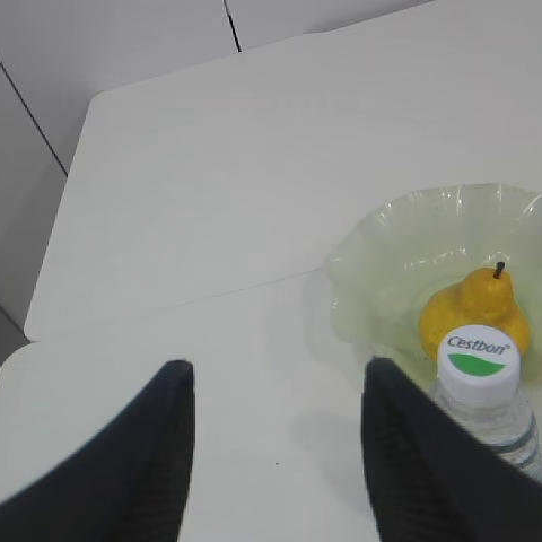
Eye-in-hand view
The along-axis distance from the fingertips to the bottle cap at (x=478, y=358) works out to 3.8 inches.
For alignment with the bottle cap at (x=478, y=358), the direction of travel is right.
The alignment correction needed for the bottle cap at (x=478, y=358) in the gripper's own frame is 3.3 inches right and 1.9 inches down.
